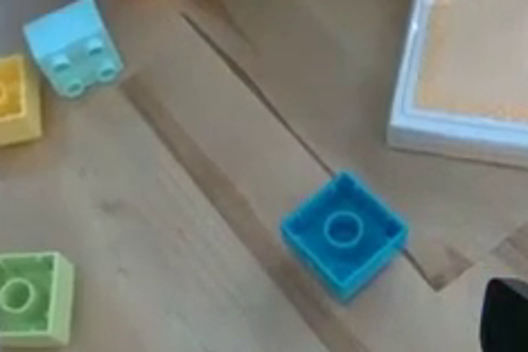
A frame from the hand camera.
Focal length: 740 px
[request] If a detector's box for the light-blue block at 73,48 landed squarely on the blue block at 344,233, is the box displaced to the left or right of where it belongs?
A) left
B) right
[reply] B
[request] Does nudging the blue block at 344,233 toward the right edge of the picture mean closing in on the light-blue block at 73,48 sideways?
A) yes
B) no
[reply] B
